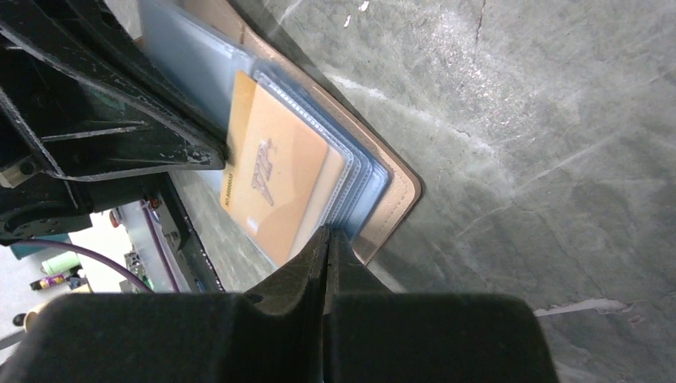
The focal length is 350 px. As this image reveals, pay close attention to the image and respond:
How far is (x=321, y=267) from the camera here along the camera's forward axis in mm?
97

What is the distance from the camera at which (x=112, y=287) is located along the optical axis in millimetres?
2171

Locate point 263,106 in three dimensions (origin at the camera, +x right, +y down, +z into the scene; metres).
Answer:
(-0.033, -0.034, 0.141)

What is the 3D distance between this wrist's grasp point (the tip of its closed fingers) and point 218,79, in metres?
0.085

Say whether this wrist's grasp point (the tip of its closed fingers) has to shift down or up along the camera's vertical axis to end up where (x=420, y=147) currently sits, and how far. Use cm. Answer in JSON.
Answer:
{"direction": "up", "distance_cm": 3.3}

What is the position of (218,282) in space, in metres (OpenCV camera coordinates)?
(-0.127, 0.094, 0.349)

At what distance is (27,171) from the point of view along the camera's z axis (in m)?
0.166

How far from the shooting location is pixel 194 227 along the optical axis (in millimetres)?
349

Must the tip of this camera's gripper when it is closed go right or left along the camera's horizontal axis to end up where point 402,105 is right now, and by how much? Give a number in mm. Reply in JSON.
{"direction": "right", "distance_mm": 25}

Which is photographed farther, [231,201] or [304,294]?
[231,201]

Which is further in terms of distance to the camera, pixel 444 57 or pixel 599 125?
pixel 444 57

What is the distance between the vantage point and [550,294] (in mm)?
96

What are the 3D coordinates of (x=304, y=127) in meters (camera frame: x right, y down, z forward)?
(-0.015, -0.024, 0.131)

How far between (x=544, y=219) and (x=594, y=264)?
1.5 centimetres

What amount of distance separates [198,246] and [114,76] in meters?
0.246

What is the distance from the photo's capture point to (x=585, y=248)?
8.5 centimetres

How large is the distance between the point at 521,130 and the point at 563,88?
1.3 cm

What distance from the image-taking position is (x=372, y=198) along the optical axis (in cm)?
12.7

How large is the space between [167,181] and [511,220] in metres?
0.365

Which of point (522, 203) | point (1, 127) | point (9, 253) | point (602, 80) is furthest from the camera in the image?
point (9, 253)

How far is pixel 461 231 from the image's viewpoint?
111mm

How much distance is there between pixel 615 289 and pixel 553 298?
0.051ft

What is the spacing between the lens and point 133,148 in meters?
0.169

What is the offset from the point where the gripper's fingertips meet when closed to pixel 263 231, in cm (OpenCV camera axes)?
(-3.7, 0.3, 3.2)

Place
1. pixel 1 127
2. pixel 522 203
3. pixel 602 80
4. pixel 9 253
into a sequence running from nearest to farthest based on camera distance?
pixel 602 80
pixel 522 203
pixel 1 127
pixel 9 253

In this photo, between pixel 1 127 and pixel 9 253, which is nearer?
pixel 1 127

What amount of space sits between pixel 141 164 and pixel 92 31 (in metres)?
0.062
